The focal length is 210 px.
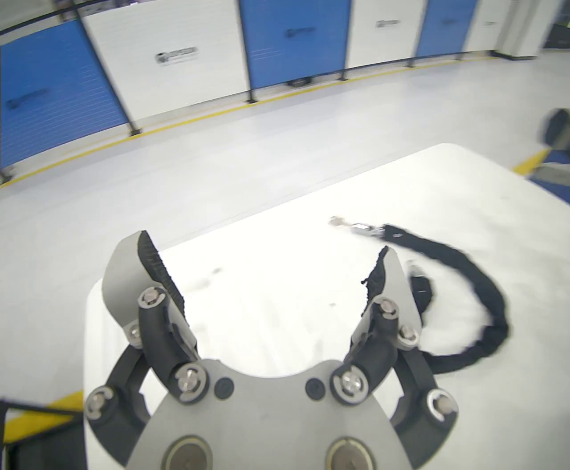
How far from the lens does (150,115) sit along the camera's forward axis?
2.261m

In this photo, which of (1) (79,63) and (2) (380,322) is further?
(1) (79,63)

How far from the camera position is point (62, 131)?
1972 millimetres

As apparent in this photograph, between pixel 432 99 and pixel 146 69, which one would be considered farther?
pixel 432 99

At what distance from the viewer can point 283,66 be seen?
2.543 m

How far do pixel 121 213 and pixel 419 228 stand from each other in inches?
68.78

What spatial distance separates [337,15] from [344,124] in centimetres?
163.5

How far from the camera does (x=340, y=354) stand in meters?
0.276

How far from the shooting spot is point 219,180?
1.642 meters

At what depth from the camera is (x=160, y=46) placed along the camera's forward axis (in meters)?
1.918

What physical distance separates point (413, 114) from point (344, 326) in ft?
8.933

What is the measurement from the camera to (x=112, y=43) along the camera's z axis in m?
1.734

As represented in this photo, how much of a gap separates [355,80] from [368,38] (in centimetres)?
56.6

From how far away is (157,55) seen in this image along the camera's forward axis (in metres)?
1.953

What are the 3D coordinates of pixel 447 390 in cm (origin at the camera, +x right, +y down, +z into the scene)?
(21.2, 18.4, 24.0)

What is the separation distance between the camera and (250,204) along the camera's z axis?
4.674ft

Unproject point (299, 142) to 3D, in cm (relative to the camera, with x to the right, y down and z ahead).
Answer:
(24.4, -87.1, 192.4)

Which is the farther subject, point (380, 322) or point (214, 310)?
point (214, 310)

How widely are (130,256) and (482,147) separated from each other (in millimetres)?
2563

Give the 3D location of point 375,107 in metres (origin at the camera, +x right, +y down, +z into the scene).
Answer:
(1.147, -1.461, 2.315)

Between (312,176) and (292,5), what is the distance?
2183 mm

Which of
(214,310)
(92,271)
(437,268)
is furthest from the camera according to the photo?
(92,271)

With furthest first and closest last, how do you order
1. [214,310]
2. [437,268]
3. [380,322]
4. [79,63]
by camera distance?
[79,63] > [437,268] > [214,310] > [380,322]
